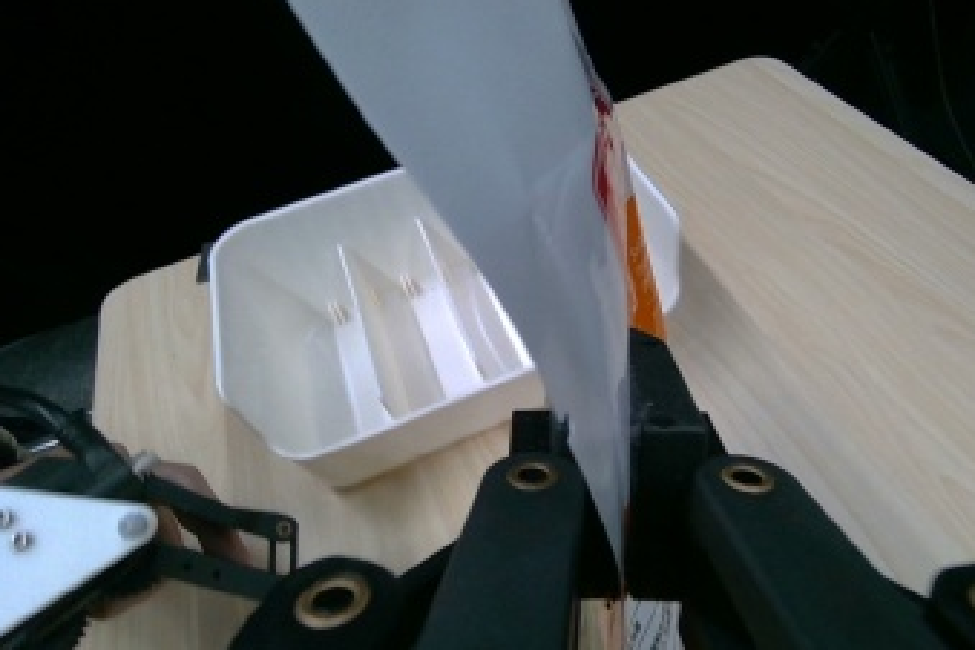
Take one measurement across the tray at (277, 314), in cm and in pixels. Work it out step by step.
Actual span ≈ 15.9 cm
Edges: (301, 203), (410, 459)
Apparent span = √((410 − 301)² + (459 − 203)²) = 278 px
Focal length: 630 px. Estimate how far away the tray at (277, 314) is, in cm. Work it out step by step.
Depth = focal length × actual span / apparent span = 630 × 15.9 / 278 = 36.0 cm
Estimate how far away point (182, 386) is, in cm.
40.6
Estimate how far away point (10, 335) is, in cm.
113.8
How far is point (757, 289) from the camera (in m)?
0.394
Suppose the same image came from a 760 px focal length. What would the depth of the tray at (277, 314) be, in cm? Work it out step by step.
Depth = focal length × actual span / apparent span = 760 × 15.9 / 278 = 43.5 cm
